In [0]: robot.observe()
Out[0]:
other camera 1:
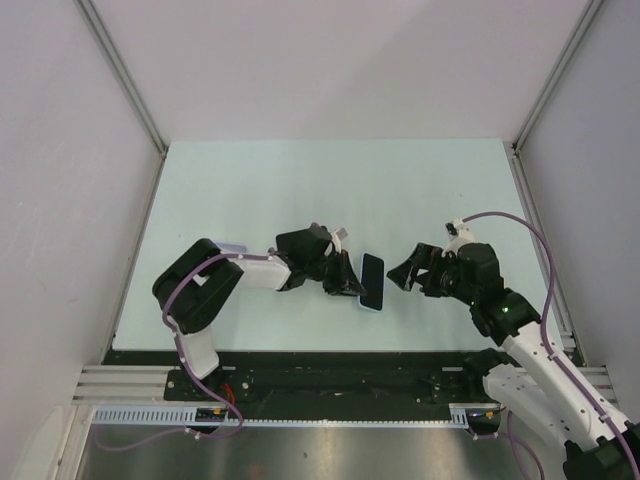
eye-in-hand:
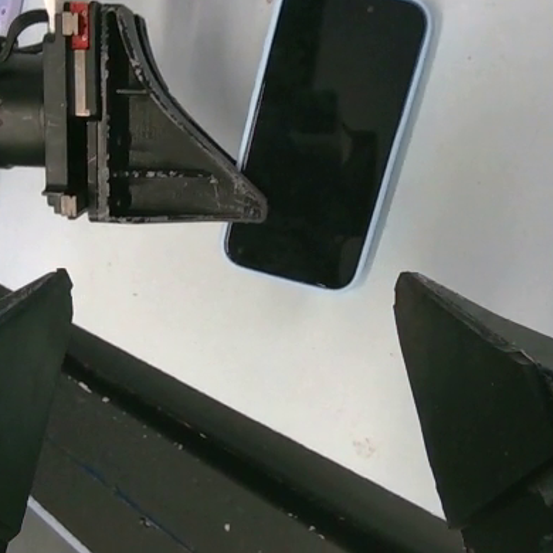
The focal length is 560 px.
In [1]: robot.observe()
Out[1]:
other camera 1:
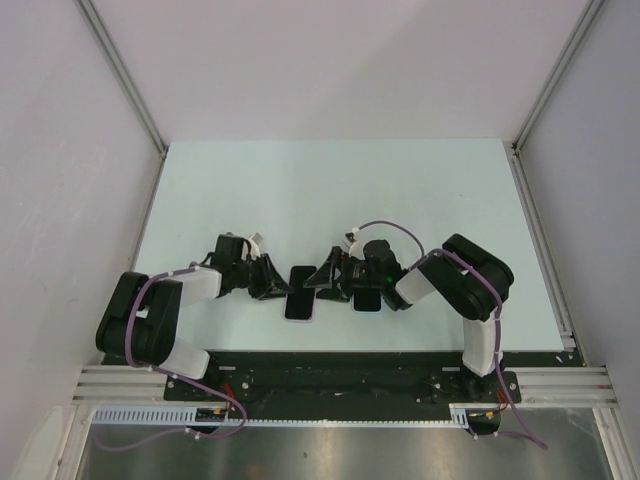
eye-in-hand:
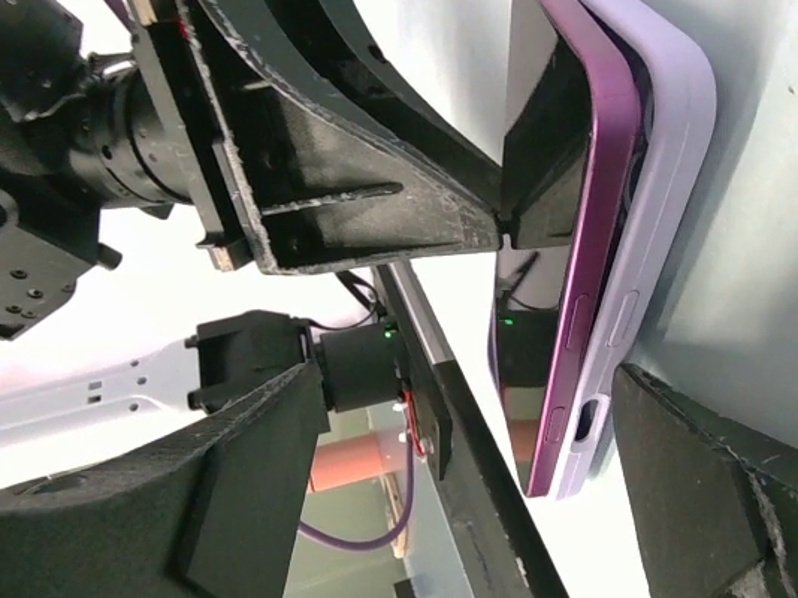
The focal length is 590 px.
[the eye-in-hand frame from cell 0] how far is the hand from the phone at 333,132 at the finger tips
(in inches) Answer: 6.3 inches.
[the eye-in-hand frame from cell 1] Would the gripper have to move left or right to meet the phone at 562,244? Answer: Right.
